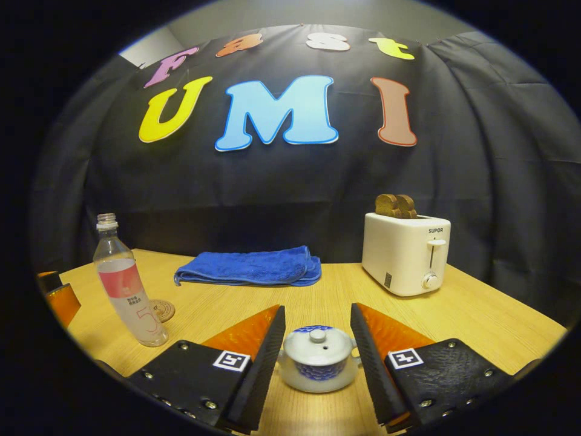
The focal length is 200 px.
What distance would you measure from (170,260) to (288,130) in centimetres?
58.1

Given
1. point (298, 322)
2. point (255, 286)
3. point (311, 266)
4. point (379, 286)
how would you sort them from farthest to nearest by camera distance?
point (311, 266) → point (255, 286) → point (379, 286) → point (298, 322)

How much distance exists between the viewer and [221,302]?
32.6cm

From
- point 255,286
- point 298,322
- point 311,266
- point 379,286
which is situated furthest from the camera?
point 311,266

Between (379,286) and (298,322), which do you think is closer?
(298,322)

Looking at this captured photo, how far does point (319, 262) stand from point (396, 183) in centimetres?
33.9

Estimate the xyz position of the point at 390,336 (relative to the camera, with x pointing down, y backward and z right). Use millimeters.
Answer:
(75, -77, 52)

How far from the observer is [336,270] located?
481mm

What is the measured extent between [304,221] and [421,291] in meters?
0.349

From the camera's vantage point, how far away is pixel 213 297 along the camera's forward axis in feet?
1.122

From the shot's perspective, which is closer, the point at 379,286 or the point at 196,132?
the point at 379,286

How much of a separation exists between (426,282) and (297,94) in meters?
0.643

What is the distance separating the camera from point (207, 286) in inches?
15.48

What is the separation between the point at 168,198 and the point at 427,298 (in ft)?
2.485

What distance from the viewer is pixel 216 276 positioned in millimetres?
405

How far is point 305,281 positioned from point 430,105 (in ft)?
2.546

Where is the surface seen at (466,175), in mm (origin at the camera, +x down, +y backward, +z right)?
(-166, -424, 569)

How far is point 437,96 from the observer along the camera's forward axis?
0.435 metres

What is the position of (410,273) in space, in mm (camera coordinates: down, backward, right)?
(111, -279, 208)

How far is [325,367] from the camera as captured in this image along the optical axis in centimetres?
10.8

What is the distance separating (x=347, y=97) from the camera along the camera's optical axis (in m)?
0.472

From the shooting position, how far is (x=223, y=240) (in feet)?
1.820

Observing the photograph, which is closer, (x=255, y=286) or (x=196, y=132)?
(x=255, y=286)
